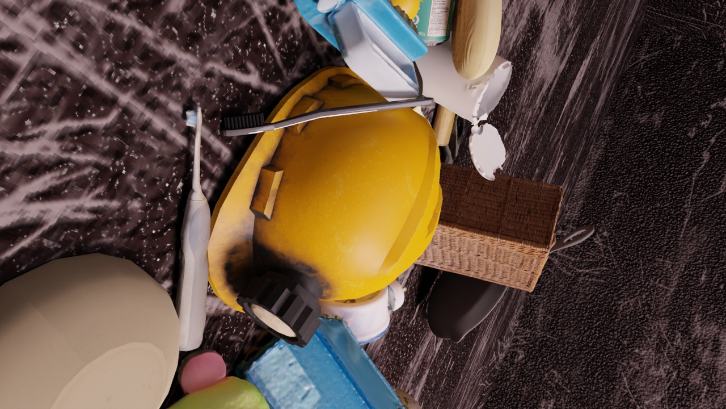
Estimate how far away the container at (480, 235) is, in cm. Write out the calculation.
Opposite edges: (441, 212), (554, 240)
True span: about 16.4 cm
Span in pixels = sqrt((554 - 441)^2 + (240 - 212)^2) = 116 px
Focal length: about 520 px
Distance = focal length * true span / span in pixels = 520 * 16.4 / 116 = 73.5 cm
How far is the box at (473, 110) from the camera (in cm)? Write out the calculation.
Opposite edges: (428, 47), (505, 156)
True span: about 15.5 cm
Span in pixels = sqrt((505 - 428)^2 + (156 - 47)^2) = 133 px
Distance = focal length * true span / span in pixels = 520 * 15.5 / 133 = 60.6 cm
